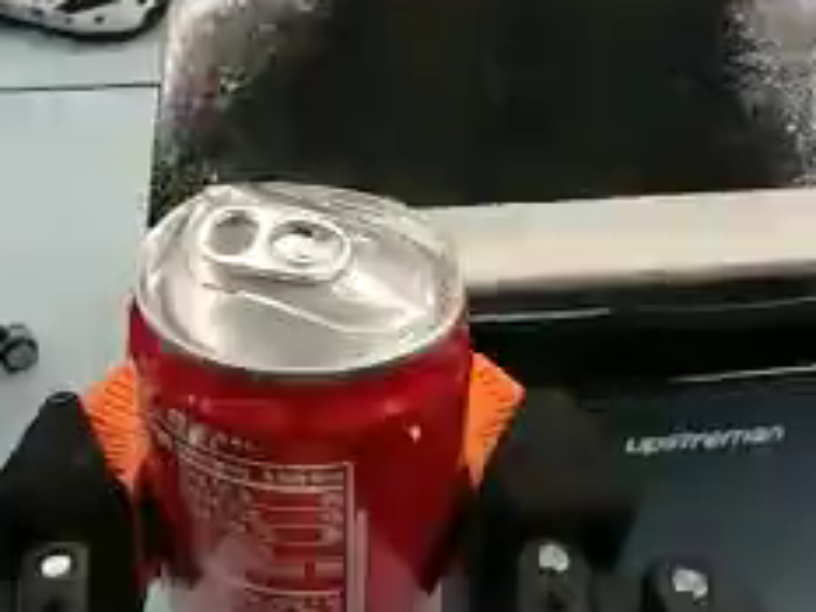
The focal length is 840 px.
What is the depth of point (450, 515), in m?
0.142
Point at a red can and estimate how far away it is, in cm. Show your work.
Pixel: (292, 536)
Endpoints: (152, 486), (460, 486)
Size in the image = 460 - 152 = 308 px
Physical size ≈ 5.0 cm
Distance = focal length × physical size / size in the image = 840 × 5.0 / 308 = 13.6 cm
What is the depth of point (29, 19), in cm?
230.6
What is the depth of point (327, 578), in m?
0.133
